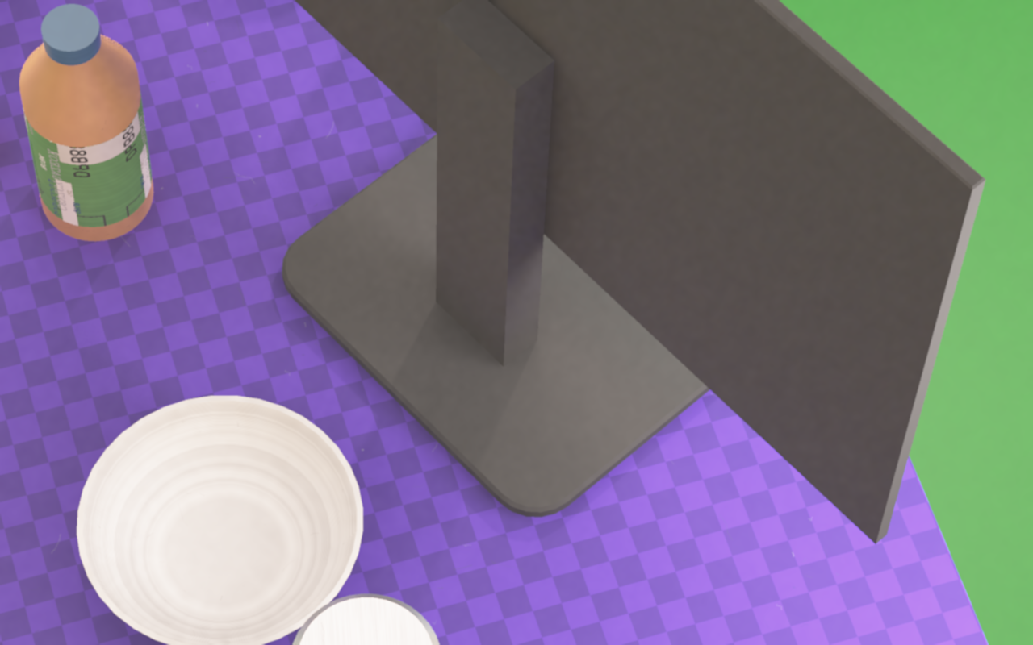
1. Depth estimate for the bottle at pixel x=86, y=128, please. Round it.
1.7 m
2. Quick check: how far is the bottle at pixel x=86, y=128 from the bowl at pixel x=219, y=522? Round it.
0.2 m
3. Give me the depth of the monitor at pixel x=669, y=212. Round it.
1.6 m
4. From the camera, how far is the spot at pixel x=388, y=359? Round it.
1.8 m
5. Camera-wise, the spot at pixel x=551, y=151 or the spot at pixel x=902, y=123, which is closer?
the spot at pixel x=902, y=123
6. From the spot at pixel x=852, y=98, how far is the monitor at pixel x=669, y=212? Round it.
0.2 m
